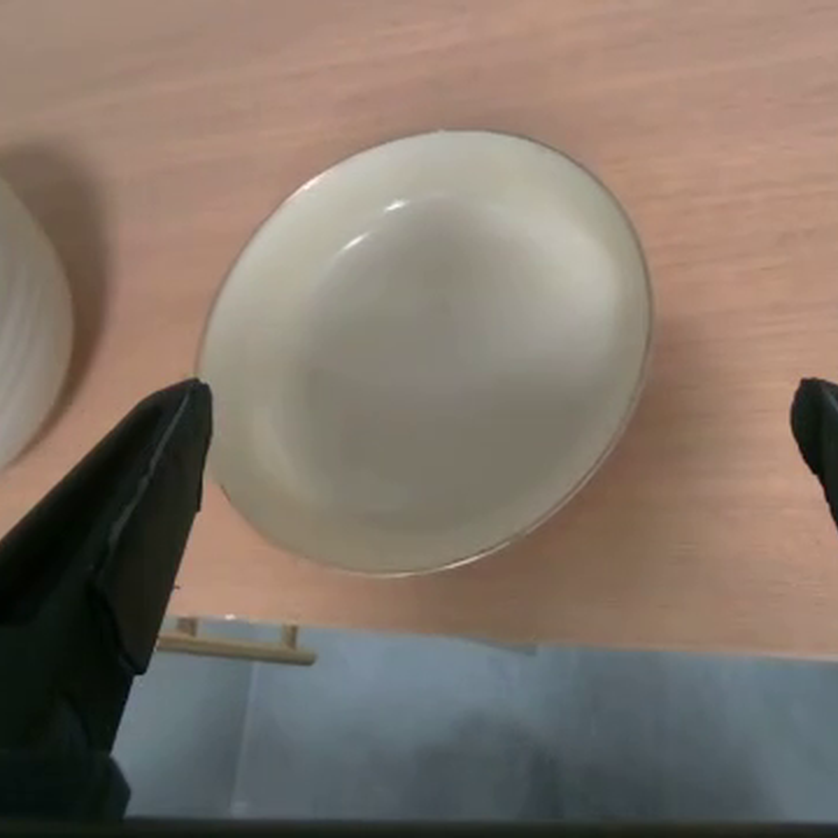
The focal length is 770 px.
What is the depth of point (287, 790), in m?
1.037
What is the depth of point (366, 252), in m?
0.295
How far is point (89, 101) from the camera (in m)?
0.393
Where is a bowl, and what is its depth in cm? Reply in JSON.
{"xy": [424, 345], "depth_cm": 27.1}
